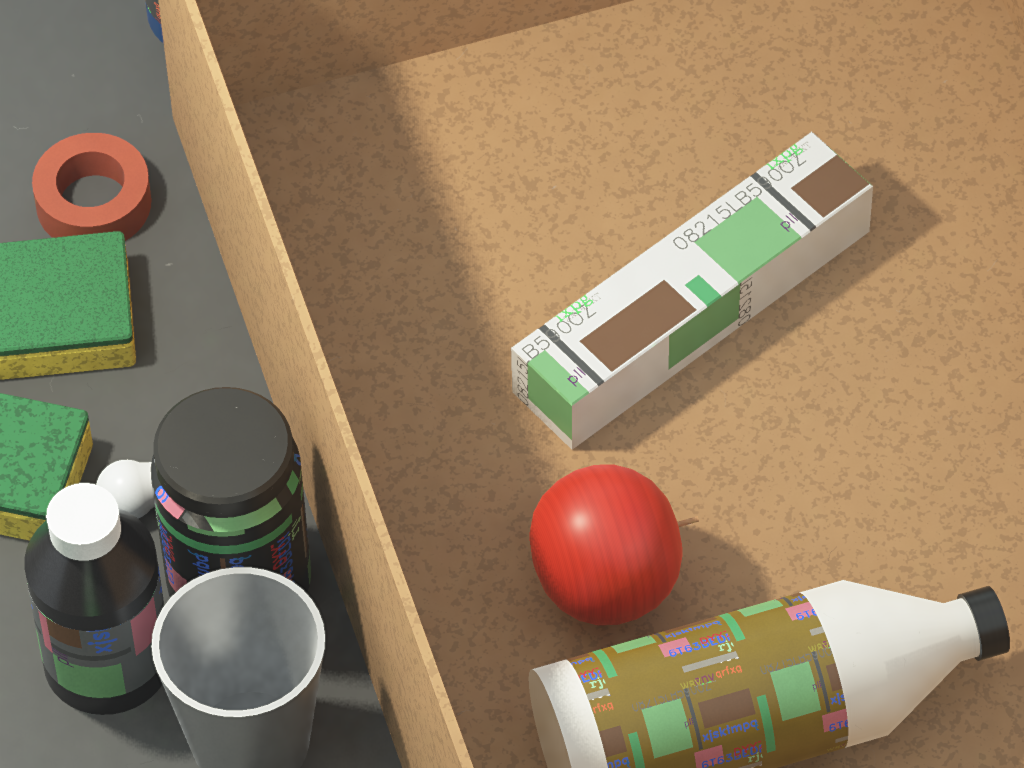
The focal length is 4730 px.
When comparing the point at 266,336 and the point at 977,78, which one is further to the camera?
the point at 977,78

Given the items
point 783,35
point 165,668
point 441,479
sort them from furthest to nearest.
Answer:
1. point 783,35
2. point 441,479
3. point 165,668

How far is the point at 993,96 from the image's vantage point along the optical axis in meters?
2.232

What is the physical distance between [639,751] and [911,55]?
1.426 feet

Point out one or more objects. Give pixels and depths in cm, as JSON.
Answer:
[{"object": "jar", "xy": [229, 488], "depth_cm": 198.7}, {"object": "cup", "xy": [241, 667], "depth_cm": 204.4}]

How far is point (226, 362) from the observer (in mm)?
2159

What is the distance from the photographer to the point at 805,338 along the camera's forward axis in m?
2.158

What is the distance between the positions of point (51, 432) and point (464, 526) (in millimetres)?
189

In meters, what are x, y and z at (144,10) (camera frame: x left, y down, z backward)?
(0.177, -0.180, -2.272)

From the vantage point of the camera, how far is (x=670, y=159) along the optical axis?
2.215 m

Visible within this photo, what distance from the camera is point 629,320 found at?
2.119 metres

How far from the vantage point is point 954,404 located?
7.010 ft

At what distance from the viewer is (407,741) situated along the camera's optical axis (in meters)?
1.997

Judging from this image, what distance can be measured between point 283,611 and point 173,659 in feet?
0.167

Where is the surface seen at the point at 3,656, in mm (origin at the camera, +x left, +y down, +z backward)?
(223, 120, -2074)

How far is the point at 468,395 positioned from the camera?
7.031 feet

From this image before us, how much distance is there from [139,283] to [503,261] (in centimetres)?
16.8

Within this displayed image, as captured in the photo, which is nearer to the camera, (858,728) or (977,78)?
(858,728)
